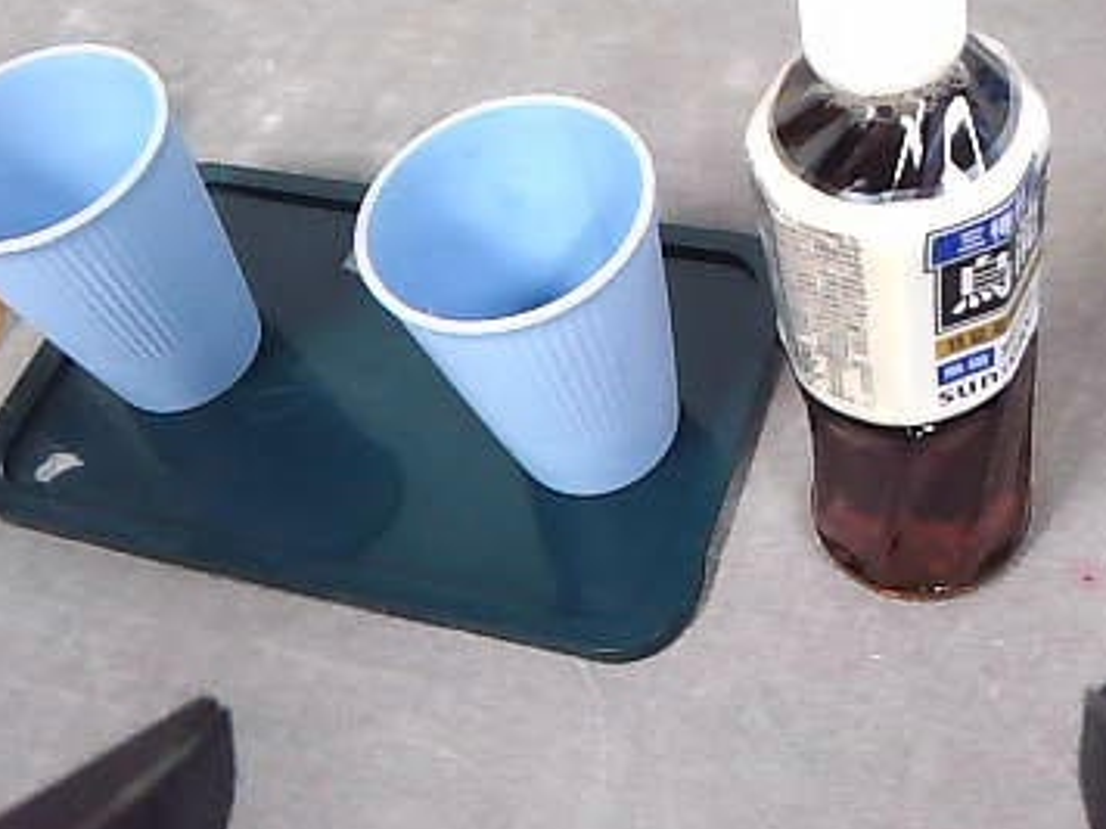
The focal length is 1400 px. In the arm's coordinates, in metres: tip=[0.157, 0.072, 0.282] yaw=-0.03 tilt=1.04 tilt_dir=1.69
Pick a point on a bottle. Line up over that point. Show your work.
Bottle: pixel (902, 135)
Spot straight below the gripper: below the image
Gap right in the image ~ 0.028 m
Gap up in the image ~ 0.155 m
Image right, in the arm's axes = (cos(yaw), sin(yaw)) = (cos(-0.03), sin(-0.03)) = (1.000, -0.030)
Image up, in the arm's axes = (-sin(yaw), cos(yaw)) = (0.030, 1.000)
Move = gap right * image right + gap up * image up = 0.028 * (1.000, -0.030) + 0.155 * (0.030, 1.000) = (0.033, 0.154) m
Goal = tip + move = (0.157, 0.072) + (0.033, 0.154) = (0.190, 0.226) m
Length of the move = sqrt(0.033**2 + 0.154**2) = 0.157 m
Lined up already (within 0.02 m)? 0.157 >= 0.02, so no
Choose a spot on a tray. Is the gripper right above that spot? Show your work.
Tray: pixel (337, 476)
Spot straight below the gripper: below the image
Gap right in the image ~ -0.169 m
Gap up in the image ~ 0.211 m
Image right, in the arm's axes = (cos(yaw), sin(yaw)) = (cos(-0.03), sin(-0.03)) = (1.000, -0.030)
Image up, in the arm's axes = (-sin(yaw), cos(yaw)) = (0.030, 1.000)
Move = gap right * image right + gap up * image up = -0.169 * (1.000, -0.030) + 0.211 * (0.030, 1.000) = (-0.163, 0.216) m
Goal = tip + move = (0.157, 0.072) + (-0.163, 0.216) = (-0.006, 0.288) m
Length of the move = sqrt((-0.163)**2 + 0.216**2) = 0.271 m
Lined up (within 0.02 m)? 0.271 >= 0.02, so no
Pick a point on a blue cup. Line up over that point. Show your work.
Blue cup: pixel (54, 181)
Spot straight below the gripper: below the image
Gap right in the image ~ -0.246 m
Gap up in the image ~ 0.288 m
Image right, in the arm's axes = (cos(yaw), sin(yaw)) = (cos(-0.03), sin(-0.03)) = (1.000, -0.030)
Image up, in the arm's axes = (-sin(yaw), cos(yaw)) = (0.030, 1.000)
Move = gap right * image right + gap up * image up = -0.246 * (1.000, -0.030) + 0.288 * (0.030, 1.000) = (-0.237, 0.295) m
Goal = tip + move = (0.157, 0.072) + (-0.237, 0.295) = (-0.080, 0.367) m
Length of the move = sqrt((-0.237)**2 + 0.295**2) = 0.378 m
Lined up already (within 0.02 m)? 0.378 >= 0.02, so no
